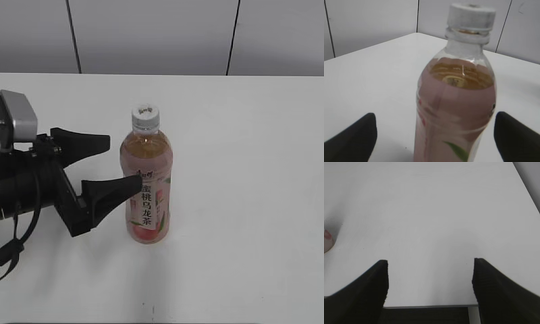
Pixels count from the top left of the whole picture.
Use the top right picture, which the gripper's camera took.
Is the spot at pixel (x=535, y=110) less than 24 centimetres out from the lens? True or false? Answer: False.
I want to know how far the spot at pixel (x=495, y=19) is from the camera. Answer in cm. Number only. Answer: 64.2
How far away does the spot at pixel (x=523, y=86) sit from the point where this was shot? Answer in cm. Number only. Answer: 45.9
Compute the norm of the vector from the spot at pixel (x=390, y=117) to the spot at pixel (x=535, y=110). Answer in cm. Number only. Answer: 31.2
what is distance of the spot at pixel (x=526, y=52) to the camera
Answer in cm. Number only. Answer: 62.9
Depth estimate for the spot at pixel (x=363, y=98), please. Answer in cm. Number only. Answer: 34.7
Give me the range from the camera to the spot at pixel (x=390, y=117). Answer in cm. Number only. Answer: 30.4
